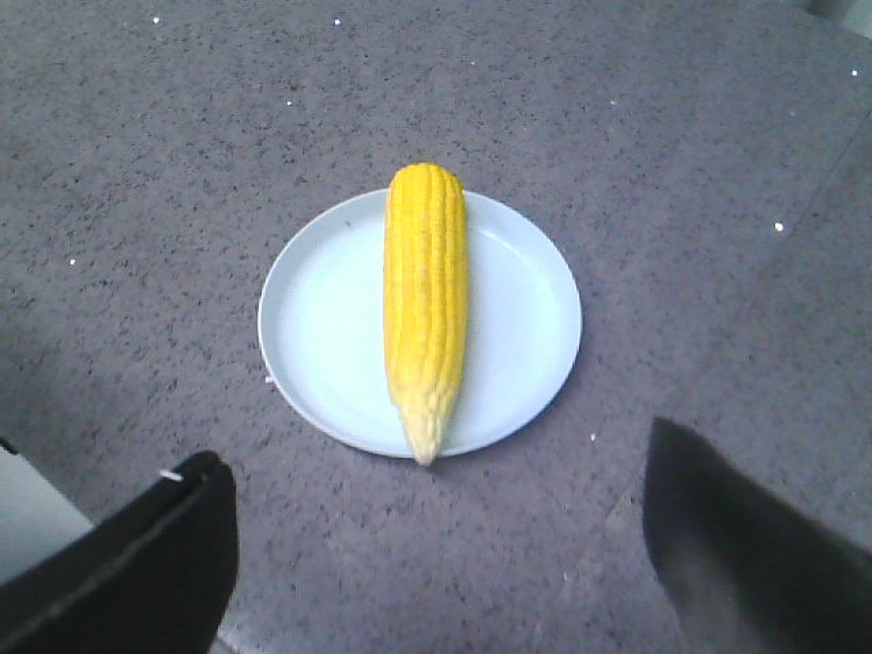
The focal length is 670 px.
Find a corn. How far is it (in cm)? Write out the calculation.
Pixel: (425, 211)
Edge pixels: (383, 313), (466, 315)
Span in the image = √((466 - 383)² + (315 - 313)²) = 83 px
True span ≈ 4.5 cm
Distance = focal length · true span / span in the image = 670 · 4.5 / 83 = 36.3 cm
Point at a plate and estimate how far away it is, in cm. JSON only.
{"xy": [319, 314], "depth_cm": 40.0}
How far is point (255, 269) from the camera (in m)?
0.420
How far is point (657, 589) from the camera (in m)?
0.325
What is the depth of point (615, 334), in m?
0.399
